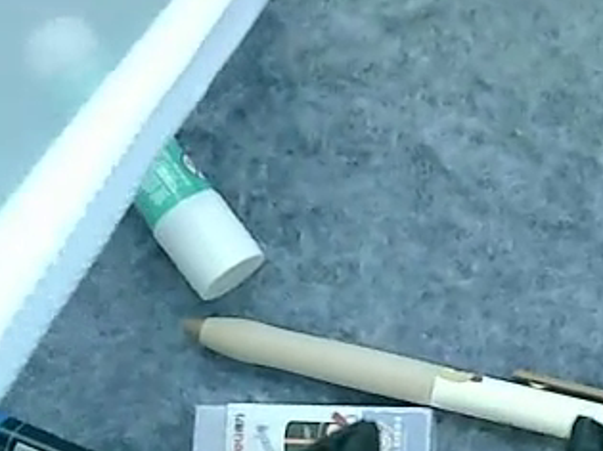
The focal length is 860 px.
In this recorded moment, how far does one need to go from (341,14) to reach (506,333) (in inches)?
3.87

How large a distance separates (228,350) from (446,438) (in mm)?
61

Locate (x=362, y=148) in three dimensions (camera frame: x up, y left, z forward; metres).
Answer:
(0.021, -0.016, 0.235)

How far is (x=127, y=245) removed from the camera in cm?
24.6

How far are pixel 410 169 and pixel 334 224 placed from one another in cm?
2.5

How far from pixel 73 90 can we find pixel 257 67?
48 millimetres

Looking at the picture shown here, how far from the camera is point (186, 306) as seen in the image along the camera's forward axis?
0.786 feet

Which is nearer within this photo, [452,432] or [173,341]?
[452,432]

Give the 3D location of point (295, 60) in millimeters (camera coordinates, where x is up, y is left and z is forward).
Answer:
(45, 1, 243)

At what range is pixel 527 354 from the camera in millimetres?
216

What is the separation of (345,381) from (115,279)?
0.230ft

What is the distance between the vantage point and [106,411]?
24.0 centimetres

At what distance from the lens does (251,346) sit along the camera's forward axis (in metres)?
0.225

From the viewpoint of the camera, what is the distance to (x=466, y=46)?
0.233 m

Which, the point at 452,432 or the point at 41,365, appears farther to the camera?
the point at 41,365

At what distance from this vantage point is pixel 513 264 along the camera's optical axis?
0.220 m

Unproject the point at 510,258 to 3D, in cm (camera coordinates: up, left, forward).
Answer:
(-0.9, -5.4, 22.1)

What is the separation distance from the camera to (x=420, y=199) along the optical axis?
22.9 cm

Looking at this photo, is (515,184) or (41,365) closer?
(515,184)

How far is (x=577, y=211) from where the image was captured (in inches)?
8.63

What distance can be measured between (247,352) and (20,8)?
0.113 m
